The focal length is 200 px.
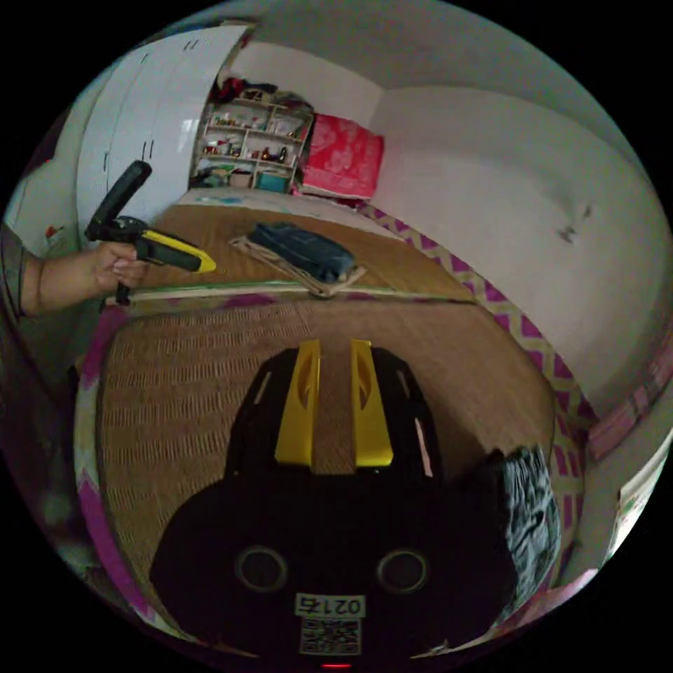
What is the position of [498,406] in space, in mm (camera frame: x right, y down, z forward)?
(611, 243, 579)

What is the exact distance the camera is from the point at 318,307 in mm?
590

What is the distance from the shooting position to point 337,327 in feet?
1.83

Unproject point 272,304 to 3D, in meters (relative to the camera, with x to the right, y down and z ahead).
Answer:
(-0.179, -0.103, 0.530)

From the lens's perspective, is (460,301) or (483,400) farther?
(460,301)

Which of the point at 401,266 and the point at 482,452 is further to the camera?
the point at 401,266

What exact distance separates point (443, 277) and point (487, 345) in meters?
0.75

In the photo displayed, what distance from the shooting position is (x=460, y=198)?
1.38m

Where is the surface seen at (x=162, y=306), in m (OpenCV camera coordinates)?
(-0.448, -0.092, 0.390)

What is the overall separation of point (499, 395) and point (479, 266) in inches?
52.18

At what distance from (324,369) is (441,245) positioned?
76.31 inches

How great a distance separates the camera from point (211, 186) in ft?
5.17

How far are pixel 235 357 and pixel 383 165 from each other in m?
2.99

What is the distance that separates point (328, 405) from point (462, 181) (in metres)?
2.25

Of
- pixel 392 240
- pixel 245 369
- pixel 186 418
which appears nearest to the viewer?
pixel 186 418

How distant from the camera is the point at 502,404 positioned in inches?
23.52

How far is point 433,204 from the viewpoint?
163.8 cm

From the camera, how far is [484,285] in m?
1.40

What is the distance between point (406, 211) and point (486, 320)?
5.152ft

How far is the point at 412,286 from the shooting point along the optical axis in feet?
3.27

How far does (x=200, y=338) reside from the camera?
377 mm

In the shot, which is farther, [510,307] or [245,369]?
[510,307]

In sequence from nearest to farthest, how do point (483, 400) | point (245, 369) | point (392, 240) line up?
point (245, 369)
point (483, 400)
point (392, 240)
